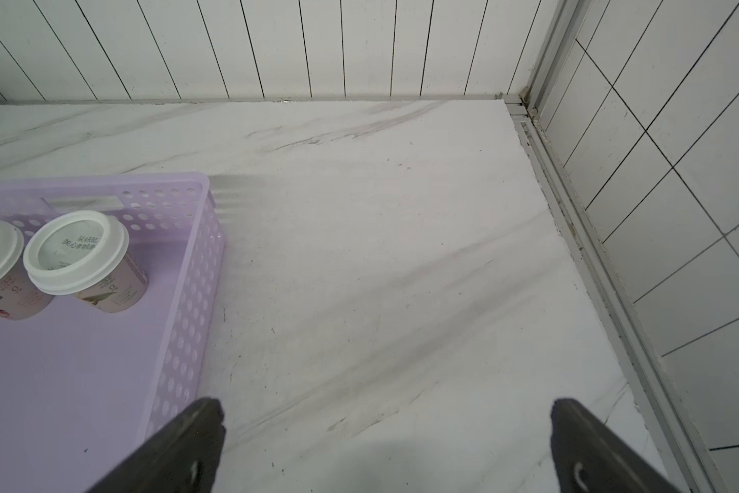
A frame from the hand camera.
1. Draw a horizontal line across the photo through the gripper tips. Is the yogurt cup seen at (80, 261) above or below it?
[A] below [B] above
B
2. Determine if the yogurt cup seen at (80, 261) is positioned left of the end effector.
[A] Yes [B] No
A
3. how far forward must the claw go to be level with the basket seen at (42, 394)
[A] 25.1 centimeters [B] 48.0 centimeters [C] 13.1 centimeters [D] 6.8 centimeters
C
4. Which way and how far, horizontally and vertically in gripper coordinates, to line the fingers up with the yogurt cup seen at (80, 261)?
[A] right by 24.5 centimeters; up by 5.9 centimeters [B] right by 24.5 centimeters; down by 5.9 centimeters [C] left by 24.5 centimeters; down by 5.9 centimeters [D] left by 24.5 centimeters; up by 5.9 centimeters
C
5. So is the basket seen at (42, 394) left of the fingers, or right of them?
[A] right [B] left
B
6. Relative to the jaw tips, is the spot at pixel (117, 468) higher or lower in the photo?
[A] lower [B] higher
A
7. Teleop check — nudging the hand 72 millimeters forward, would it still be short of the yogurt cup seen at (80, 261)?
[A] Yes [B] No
A
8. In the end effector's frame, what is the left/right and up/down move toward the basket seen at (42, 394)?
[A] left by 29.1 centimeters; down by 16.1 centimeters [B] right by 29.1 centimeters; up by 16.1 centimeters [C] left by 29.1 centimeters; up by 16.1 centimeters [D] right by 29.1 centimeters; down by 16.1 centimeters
A
